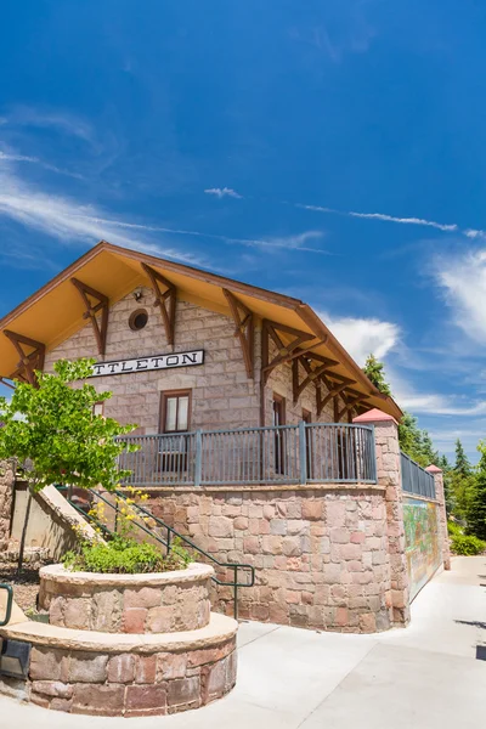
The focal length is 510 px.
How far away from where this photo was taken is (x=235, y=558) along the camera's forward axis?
8977mm

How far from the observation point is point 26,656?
495 cm

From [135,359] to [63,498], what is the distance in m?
4.84

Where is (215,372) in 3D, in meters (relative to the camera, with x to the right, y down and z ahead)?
(-0.64, 0.19, 12.07)

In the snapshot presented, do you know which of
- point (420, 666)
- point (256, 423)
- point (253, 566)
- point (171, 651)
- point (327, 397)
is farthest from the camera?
point (327, 397)

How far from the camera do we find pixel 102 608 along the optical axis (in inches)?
201

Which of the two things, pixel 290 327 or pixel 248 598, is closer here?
pixel 248 598

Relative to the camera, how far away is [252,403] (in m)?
11.4

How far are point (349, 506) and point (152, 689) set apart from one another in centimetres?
450

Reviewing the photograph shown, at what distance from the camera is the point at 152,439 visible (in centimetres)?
1084

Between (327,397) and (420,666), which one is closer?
(420,666)

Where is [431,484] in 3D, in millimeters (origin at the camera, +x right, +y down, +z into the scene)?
(6009, 3806, 16375)

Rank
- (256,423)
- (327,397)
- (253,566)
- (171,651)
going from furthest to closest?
(327,397) → (256,423) → (253,566) → (171,651)

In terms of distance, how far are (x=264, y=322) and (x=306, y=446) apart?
3455 mm

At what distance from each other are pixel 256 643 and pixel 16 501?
4908 mm

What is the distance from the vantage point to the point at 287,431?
998 centimetres

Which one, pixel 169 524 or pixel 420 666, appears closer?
pixel 420 666

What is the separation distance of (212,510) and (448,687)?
4728 mm

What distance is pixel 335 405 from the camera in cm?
1722

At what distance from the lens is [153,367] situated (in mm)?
12992

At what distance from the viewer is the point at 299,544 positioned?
8.46 meters

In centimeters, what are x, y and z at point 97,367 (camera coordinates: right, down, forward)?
(-388, 8, 1376)

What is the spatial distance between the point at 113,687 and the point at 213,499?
477 centimetres
